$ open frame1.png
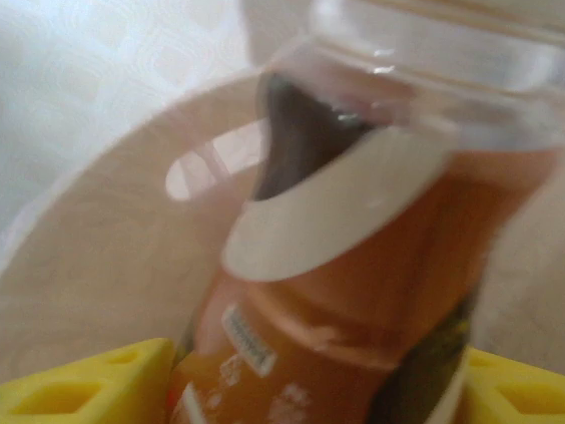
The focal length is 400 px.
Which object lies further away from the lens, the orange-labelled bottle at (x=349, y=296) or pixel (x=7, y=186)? pixel (x=7, y=186)
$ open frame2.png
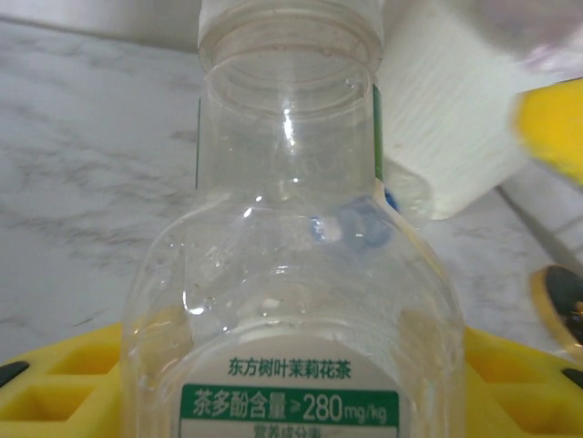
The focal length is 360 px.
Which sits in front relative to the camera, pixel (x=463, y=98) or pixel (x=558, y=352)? pixel (x=463, y=98)
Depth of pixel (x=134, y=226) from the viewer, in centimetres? around 30.6 centimeters
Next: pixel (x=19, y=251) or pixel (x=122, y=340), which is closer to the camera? pixel (x=122, y=340)
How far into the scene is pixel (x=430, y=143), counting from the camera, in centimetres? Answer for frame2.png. around 41.2 centimeters
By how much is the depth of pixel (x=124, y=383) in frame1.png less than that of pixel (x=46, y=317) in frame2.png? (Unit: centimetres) 16.8 centimeters
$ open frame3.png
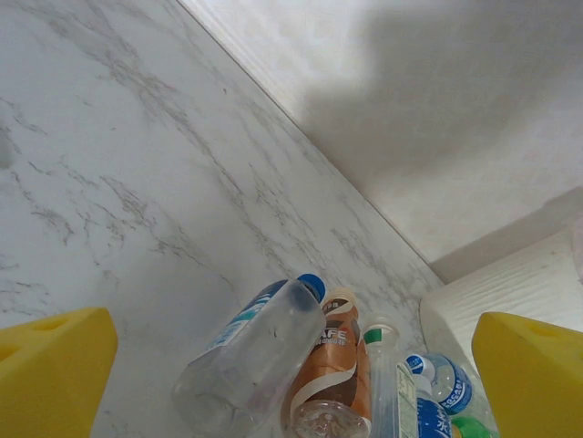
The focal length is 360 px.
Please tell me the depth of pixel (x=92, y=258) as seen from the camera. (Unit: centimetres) around 21.9 centimeters
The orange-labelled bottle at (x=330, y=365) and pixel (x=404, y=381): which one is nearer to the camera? the orange-labelled bottle at (x=330, y=365)
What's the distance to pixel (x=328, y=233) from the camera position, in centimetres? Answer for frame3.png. around 48.2 centimeters
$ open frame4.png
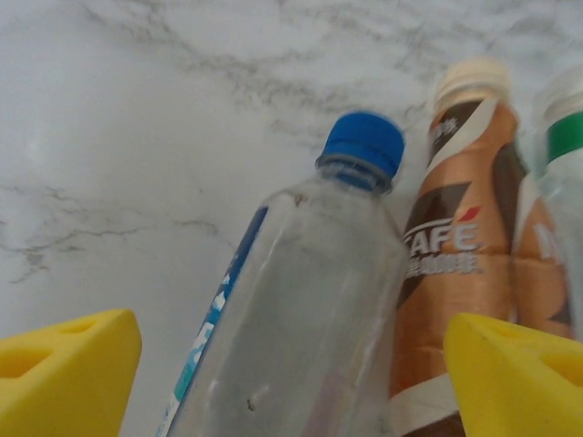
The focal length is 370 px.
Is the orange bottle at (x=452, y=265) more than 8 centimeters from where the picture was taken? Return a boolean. true
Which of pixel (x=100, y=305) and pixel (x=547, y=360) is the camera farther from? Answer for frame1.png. pixel (x=547, y=360)
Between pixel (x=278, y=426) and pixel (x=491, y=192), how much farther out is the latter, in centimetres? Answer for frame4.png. around 3.5 centimeters
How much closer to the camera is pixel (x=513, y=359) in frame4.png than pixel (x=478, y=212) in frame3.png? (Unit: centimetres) 61.6 centimeters
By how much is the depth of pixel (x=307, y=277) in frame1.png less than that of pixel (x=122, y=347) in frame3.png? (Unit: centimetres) 14.5 centimeters
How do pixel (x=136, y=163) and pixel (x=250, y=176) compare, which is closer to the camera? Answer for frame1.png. pixel (x=136, y=163)
